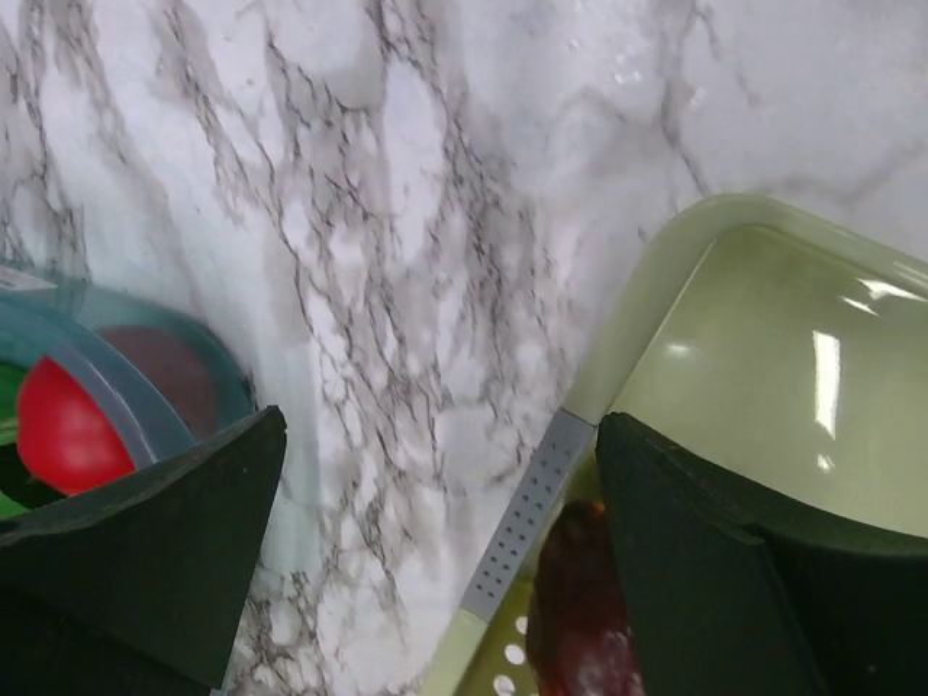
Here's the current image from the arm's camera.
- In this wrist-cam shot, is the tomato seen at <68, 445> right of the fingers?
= no
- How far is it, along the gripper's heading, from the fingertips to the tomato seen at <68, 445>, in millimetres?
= 34
